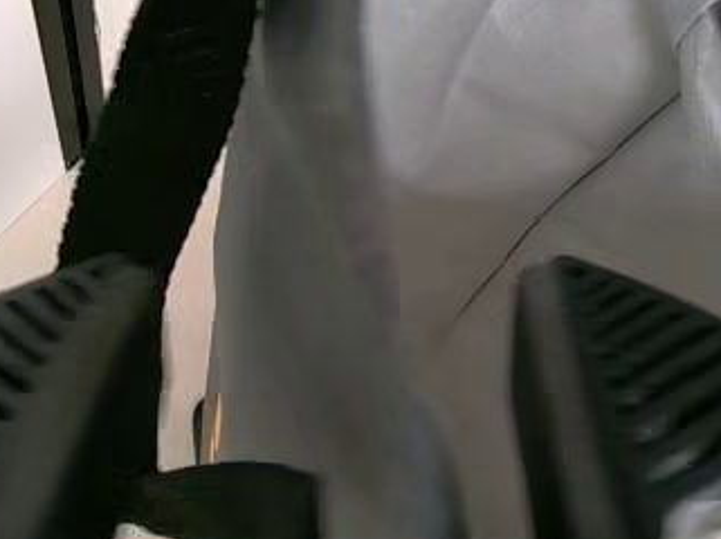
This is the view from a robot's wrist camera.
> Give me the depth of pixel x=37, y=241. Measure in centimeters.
51.4 centimeters
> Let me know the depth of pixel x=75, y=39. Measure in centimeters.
47.8 centimeters
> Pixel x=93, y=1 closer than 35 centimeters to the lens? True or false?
false
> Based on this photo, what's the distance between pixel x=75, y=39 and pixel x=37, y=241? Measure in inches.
4.7 inches
